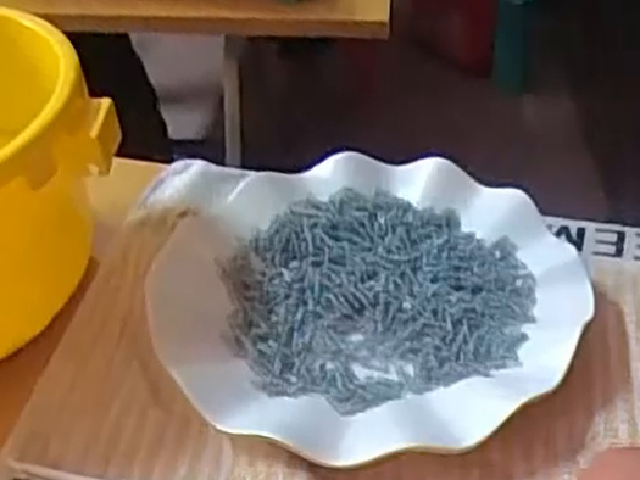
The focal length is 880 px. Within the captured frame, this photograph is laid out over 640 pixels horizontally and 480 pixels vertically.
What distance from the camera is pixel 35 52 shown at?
1.363 ft

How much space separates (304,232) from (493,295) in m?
0.10

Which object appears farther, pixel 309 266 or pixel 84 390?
pixel 309 266

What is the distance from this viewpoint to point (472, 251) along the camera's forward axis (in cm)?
41.0

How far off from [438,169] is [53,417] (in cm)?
21.1

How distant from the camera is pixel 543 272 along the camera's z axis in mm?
393

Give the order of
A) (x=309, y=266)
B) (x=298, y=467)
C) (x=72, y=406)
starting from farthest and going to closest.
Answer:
(x=309, y=266) → (x=72, y=406) → (x=298, y=467)

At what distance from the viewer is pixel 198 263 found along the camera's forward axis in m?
0.41

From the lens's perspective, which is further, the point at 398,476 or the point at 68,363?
the point at 68,363

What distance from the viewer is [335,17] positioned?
2.137 feet

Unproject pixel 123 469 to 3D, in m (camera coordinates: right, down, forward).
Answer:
(-0.073, 0.087, 0.346)

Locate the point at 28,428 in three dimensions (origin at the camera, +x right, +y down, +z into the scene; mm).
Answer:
(-111, 73, 359)

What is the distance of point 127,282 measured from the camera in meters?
0.41

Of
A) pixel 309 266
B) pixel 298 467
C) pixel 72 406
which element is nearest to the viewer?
pixel 298 467

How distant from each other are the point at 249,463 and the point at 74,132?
0.14m

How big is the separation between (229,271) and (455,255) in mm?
104

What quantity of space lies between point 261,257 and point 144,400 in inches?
3.36

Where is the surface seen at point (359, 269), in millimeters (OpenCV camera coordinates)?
(18, 14, 410)

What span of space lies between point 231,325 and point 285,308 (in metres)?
0.03

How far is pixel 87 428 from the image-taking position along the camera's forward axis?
0.36 metres

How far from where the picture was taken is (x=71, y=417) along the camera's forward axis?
1.188 ft

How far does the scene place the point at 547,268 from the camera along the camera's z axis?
1.294 ft

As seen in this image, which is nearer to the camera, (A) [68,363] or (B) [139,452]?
(B) [139,452]
